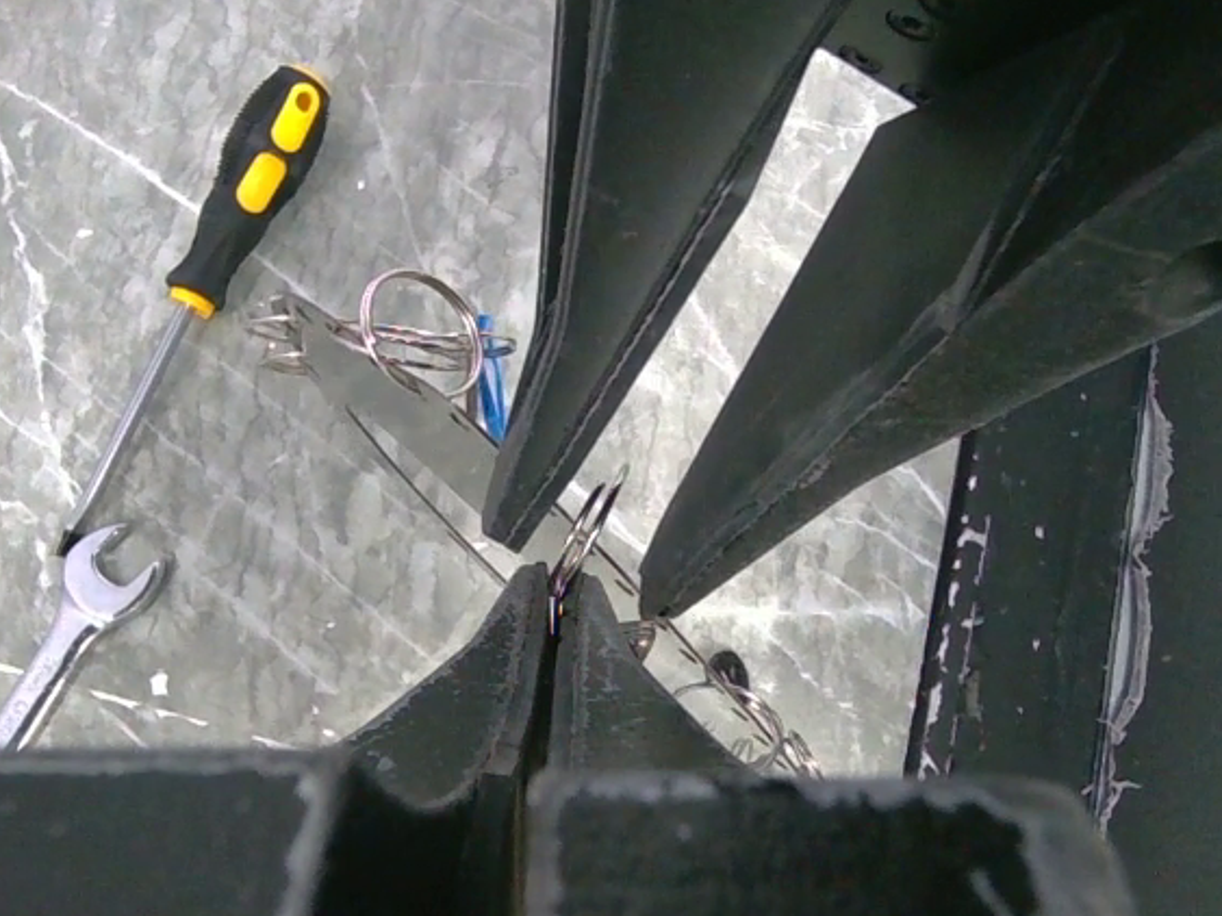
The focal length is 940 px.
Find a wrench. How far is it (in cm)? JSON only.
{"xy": [96, 604], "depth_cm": 31.9}
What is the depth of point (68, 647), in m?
0.32
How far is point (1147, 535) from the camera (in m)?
0.34
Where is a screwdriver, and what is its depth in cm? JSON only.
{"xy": [276, 133], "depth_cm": 34.5}
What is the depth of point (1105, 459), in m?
0.35
